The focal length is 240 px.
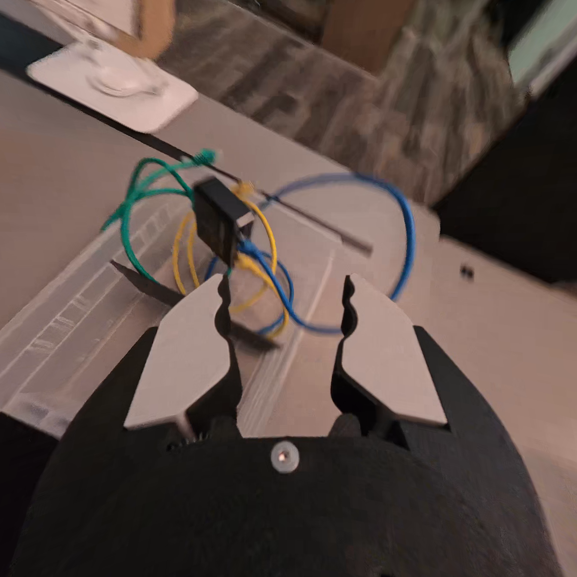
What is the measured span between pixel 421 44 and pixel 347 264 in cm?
370.3

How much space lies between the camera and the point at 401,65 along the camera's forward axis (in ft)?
7.684

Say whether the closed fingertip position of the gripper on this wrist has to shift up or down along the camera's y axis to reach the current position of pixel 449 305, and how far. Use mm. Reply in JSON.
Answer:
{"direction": "down", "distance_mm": 38}

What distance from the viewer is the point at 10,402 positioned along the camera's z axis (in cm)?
20.8

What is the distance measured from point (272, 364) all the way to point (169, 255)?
20.8 cm

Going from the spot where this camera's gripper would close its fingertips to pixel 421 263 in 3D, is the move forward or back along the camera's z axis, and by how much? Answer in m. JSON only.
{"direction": "forward", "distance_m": 0.301}

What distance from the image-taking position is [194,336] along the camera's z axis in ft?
0.282

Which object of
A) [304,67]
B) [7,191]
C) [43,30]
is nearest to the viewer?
[7,191]

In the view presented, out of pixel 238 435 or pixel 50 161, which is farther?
pixel 50 161

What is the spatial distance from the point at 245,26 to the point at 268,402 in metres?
2.868

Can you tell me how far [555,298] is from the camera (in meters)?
0.533

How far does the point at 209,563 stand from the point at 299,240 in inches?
12.44

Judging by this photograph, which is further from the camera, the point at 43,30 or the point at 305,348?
the point at 43,30

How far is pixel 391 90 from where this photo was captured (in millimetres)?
2113

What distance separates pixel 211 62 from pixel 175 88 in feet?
5.676

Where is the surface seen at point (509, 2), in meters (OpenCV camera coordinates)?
(2.837, -3.661, 3.102)

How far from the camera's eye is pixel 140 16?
27.3cm

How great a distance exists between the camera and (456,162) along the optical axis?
6.216 ft

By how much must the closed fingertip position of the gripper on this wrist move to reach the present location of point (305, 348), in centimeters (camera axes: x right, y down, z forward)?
(2.5, 9.0, 19.0)

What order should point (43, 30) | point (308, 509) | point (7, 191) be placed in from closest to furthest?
point (308, 509), point (7, 191), point (43, 30)

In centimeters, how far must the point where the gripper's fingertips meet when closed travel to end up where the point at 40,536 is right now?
12.2

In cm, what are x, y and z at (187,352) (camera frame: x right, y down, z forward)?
(-3.3, 2.1, 8.0)

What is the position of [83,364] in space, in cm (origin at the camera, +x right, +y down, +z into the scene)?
(-22.9, 8.5, 27.0)

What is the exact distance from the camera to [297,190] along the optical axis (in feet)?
1.461

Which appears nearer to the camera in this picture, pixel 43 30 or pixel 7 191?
pixel 7 191

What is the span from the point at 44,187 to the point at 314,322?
1.388ft

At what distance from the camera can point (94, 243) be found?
0.736ft
